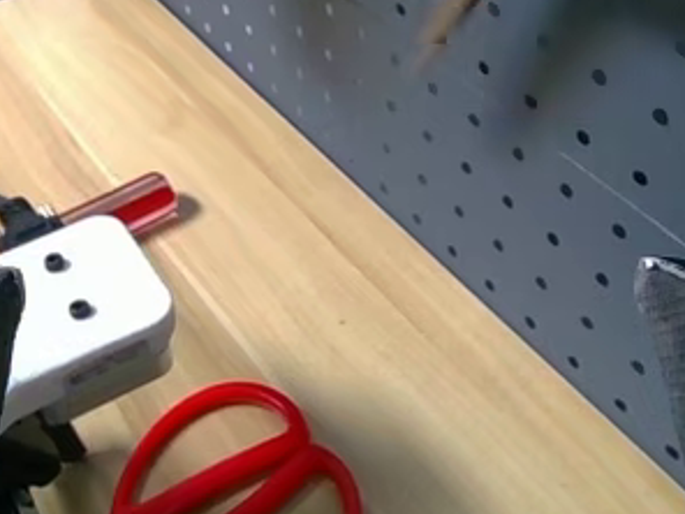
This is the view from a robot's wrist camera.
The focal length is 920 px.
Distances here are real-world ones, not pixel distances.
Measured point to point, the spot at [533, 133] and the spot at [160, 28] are 11 inches apart.
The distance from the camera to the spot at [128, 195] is 16 inches.
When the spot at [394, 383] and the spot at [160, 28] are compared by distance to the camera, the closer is the spot at [394, 383].
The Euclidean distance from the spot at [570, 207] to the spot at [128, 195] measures 8 inches.
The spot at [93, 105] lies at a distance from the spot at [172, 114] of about 2 inches.
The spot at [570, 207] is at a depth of 14 inches.
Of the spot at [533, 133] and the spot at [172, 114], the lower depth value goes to the spot at [533, 133].
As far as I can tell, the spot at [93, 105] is 19 inches from the camera.
